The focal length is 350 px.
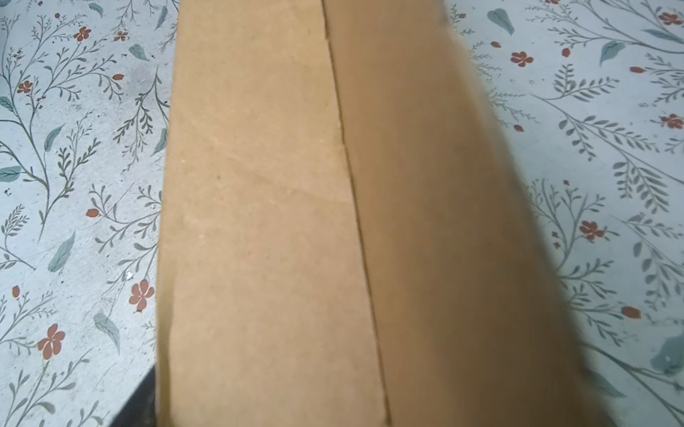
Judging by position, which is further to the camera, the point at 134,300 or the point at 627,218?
the point at 627,218

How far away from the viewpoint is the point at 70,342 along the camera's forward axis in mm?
217

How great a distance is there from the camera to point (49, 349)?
0.704 feet

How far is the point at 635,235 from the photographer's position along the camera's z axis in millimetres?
269

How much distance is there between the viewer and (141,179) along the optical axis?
0.852 ft

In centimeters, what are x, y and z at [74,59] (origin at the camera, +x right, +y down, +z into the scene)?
(-27.0, -14.5, 29.9)

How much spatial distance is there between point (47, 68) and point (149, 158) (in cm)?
16.6

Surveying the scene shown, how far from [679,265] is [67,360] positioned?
389mm

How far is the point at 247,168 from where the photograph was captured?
0.262 feet

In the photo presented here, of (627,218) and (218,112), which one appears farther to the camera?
(627,218)

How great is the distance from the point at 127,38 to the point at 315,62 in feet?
1.08

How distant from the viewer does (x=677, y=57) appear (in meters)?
0.33

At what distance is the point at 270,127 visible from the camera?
0.09 meters

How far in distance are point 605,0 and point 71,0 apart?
0.54m

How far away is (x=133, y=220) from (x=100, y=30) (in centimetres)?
21.8

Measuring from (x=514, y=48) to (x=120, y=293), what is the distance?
1.208 ft

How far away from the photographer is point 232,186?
77 mm

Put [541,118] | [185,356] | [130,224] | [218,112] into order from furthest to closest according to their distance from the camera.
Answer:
[541,118]
[130,224]
[218,112]
[185,356]

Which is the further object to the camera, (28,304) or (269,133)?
(28,304)

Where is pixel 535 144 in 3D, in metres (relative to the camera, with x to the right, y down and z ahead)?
(0.141, -0.051, 0.290)

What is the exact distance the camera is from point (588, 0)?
13.71 inches

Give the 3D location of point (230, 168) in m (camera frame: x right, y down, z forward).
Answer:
(-0.027, -0.010, 0.079)

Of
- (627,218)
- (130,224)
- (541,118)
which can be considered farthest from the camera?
(541,118)
